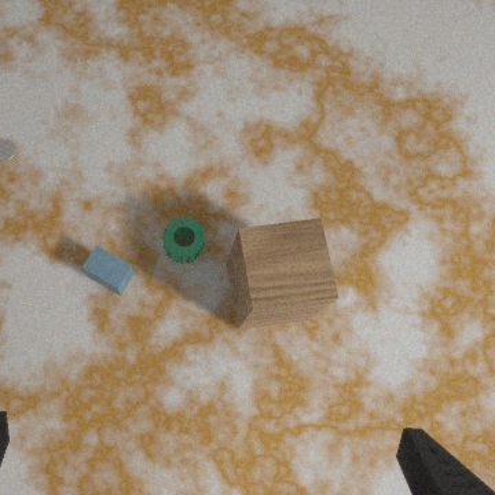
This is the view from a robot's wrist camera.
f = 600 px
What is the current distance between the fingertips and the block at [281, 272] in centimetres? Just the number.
21.2
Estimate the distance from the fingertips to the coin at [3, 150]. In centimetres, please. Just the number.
35.8
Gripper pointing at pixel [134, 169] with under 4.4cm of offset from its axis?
no
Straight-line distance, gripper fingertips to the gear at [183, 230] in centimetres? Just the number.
28.7
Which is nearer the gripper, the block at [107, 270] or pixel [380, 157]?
block at [107, 270]
